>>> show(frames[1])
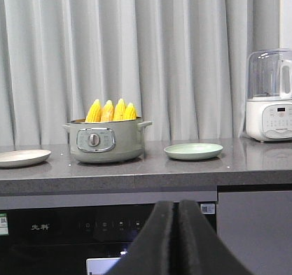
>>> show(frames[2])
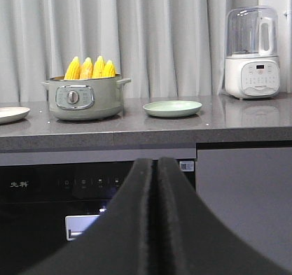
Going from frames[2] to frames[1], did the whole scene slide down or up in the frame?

down

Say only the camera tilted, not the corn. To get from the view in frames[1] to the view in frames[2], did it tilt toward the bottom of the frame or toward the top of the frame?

toward the bottom of the frame

